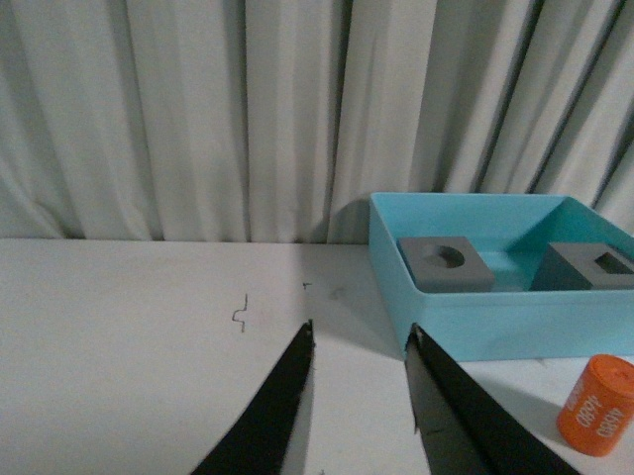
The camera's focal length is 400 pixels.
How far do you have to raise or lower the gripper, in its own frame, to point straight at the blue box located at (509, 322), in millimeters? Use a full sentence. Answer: The TCP, moving up or down in the gripper's own frame to center on the blue box located at (509, 322), needs to go 200 mm down.
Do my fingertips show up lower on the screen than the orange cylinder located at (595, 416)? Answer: No.
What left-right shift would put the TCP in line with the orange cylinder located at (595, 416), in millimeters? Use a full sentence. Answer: The lateral move that lines the hand up with the orange cylinder located at (595, 416) is 227 mm to the right.
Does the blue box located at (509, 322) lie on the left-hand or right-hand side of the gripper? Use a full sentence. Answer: The blue box located at (509, 322) lies to the gripper's right.
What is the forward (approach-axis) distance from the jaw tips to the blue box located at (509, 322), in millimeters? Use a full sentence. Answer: The approach depth from the fingertips to the blue box located at (509, 322) is about 229 mm.
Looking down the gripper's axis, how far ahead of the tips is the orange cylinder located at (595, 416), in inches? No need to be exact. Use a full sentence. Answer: Counting only the direction the gripper points, the orange cylinder located at (595, 416) is ahead of the jaw tips by 5 in.
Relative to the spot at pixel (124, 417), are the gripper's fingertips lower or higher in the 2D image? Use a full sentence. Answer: The gripper's fingertips are higher in the 2D image.
